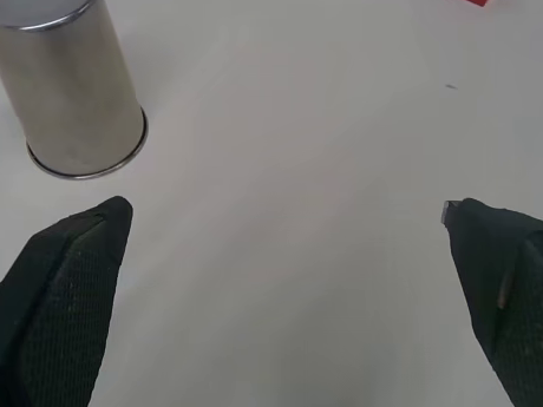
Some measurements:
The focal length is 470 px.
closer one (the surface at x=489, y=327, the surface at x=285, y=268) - the surface at x=489, y=327
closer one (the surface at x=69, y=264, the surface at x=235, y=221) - the surface at x=69, y=264
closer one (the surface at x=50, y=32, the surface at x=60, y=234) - the surface at x=60, y=234
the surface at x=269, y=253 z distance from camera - 20.3 cm
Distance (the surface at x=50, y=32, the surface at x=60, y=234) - 12.7 cm
